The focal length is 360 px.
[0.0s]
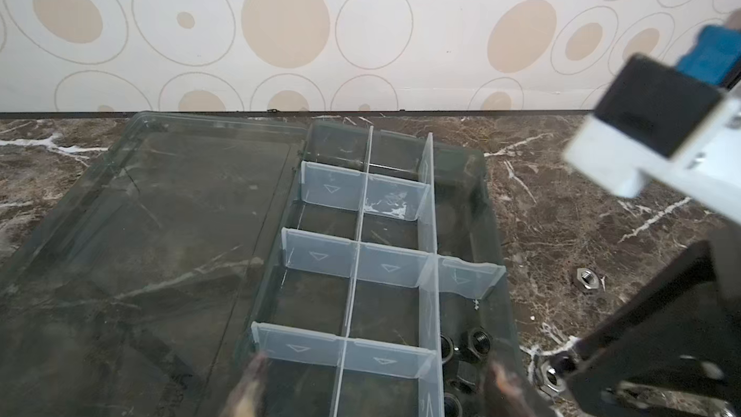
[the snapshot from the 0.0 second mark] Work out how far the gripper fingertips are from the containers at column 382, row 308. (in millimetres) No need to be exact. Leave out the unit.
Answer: 226
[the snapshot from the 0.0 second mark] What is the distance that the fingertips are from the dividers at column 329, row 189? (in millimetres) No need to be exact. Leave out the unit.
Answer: 267
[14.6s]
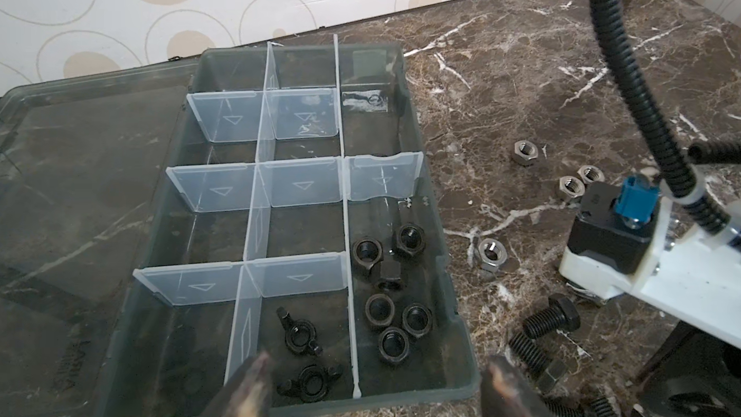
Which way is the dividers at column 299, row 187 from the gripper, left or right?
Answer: left
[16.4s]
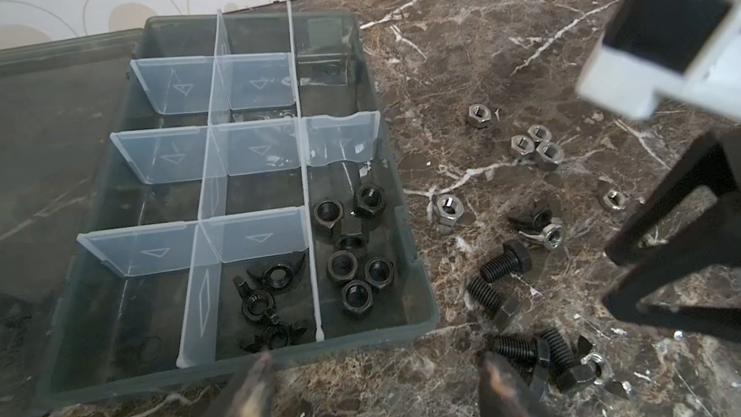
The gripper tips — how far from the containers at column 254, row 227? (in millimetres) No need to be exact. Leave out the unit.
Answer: 150
